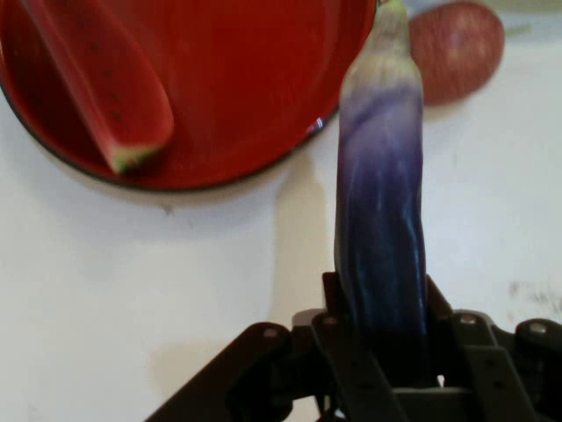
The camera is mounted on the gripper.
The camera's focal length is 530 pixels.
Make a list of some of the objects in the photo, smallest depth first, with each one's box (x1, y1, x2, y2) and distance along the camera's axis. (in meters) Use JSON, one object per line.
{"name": "watermelon slice", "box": [21, 0, 174, 174], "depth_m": 0.289}
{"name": "red round fruit", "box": [409, 1, 505, 106], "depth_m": 0.290}
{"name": "red plate", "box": [0, 0, 375, 191], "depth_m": 0.350}

